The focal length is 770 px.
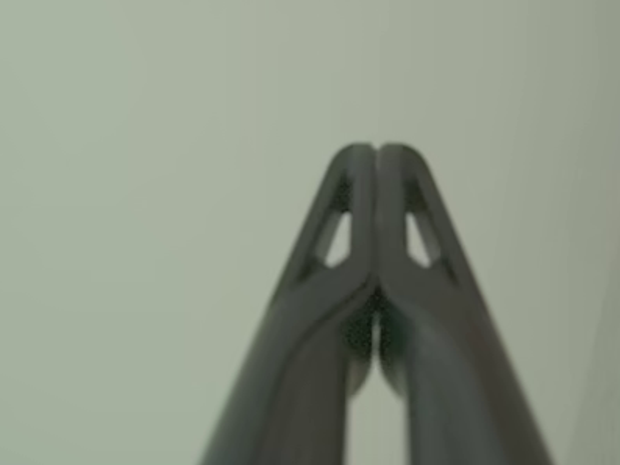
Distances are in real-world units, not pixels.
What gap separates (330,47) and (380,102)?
82 mm

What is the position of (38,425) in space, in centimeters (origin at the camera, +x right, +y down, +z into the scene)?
(-40.8, 28.7, 125.2)

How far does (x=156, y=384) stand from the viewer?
115.5 centimetres

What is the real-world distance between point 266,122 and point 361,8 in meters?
0.17

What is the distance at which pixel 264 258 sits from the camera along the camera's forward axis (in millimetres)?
958

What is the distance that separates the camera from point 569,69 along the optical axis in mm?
731

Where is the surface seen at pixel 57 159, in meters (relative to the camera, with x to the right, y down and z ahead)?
(-0.280, -0.084, 0.881)

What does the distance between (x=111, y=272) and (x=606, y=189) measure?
0.61m

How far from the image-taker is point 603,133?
77.9cm

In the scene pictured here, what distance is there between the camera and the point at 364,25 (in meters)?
0.72

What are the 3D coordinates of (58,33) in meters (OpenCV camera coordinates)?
(-0.249, -0.199, 0.766)

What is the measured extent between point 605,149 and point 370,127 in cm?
25.4

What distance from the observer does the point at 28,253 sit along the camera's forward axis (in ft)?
3.26

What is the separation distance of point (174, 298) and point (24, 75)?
1.147 ft

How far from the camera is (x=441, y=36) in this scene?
0.72m

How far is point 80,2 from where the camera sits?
0.74 metres

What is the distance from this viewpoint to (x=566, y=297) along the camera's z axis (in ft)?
3.16
